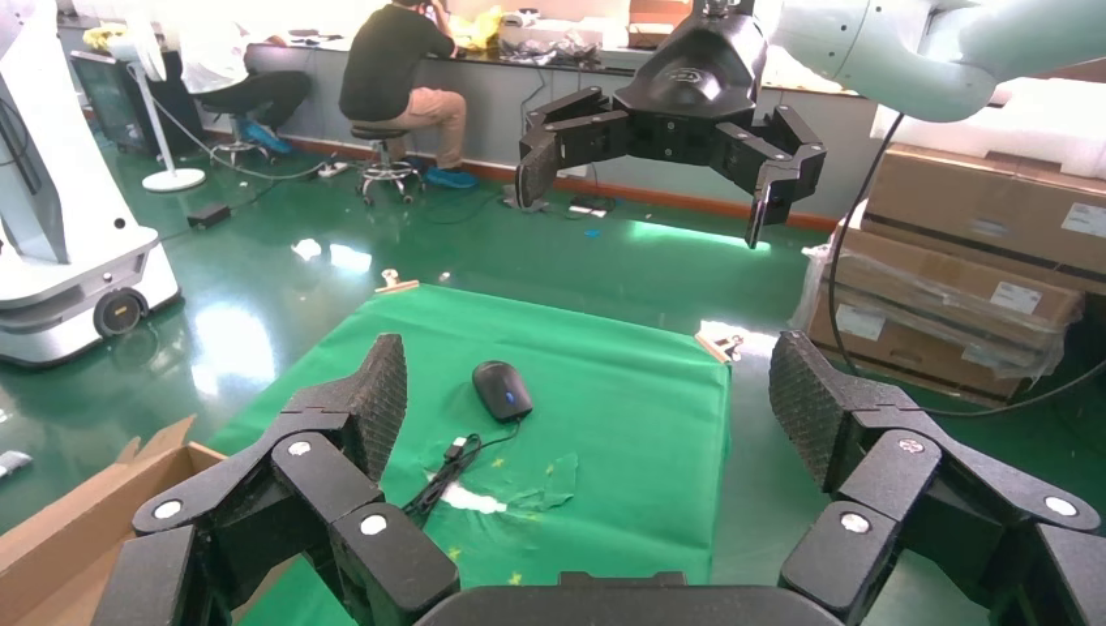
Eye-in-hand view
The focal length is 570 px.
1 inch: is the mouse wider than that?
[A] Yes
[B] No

[A] Yes

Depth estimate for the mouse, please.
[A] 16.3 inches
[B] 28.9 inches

[B] 28.9 inches

